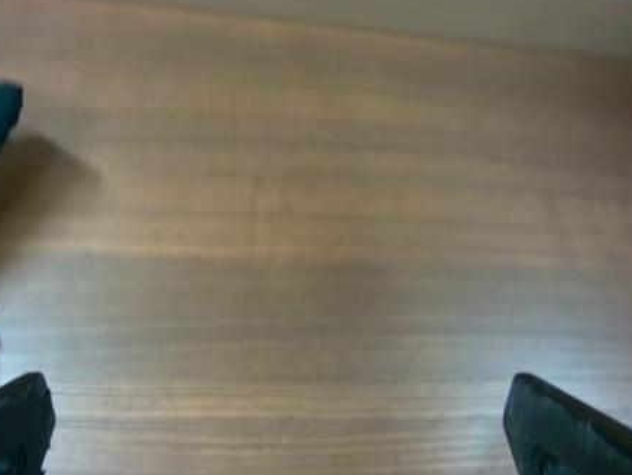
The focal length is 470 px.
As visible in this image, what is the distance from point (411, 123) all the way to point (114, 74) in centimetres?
37.7

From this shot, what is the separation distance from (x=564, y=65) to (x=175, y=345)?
2.382ft

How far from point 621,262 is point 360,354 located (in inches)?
14.14

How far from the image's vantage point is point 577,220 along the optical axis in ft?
1.981

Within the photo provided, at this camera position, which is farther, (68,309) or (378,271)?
(378,271)

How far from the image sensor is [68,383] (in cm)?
37.7

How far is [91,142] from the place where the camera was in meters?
0.494

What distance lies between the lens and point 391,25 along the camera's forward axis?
0.701 metres

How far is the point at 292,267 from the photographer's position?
479mm

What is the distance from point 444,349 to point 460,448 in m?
0.089

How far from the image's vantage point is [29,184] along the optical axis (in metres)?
0.453

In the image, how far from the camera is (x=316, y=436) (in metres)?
0.406

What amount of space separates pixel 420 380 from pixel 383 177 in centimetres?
23.5

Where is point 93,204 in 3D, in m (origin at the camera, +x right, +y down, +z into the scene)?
(-0.226, -0.033, 0.460)

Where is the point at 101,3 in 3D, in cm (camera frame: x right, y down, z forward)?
(-28.7, -31.3, 60.1)

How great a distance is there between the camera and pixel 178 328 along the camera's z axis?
1.381ft

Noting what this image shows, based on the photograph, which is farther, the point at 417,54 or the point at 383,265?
the point at 417,54

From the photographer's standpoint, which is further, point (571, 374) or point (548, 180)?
point (548, 180)

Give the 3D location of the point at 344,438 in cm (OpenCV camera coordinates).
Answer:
(2.4, 17.4, 41.1)

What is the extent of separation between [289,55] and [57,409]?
50.0 centimetres

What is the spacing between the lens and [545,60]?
761 mm

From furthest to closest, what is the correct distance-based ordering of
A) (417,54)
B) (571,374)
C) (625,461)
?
(417,54), (571,374), (625,461)

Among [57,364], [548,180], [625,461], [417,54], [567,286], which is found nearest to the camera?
[625,461]
